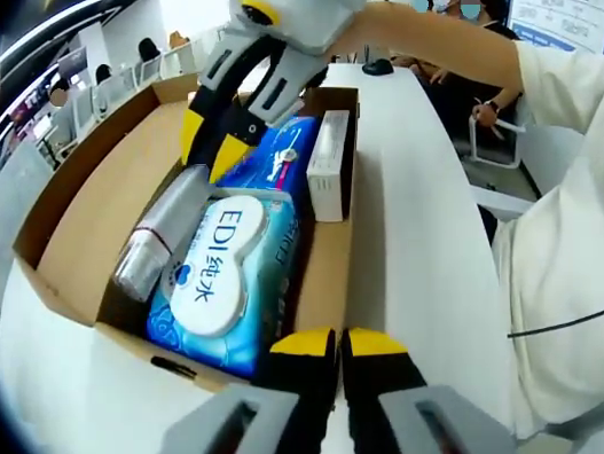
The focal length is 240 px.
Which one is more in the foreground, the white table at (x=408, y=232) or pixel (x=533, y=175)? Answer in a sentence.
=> The white table at (x=408, y=232) is the nearer one.
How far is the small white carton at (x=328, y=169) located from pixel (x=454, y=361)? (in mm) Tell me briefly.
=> Roughly 193 millimeters in a straight line.
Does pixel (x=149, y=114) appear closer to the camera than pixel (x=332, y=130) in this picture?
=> nope
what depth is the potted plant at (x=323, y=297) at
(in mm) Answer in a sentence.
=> I'd need a view that shows the potted plant, and this one doesn't.
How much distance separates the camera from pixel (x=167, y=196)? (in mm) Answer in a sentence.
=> I'd say 161 millimeters.
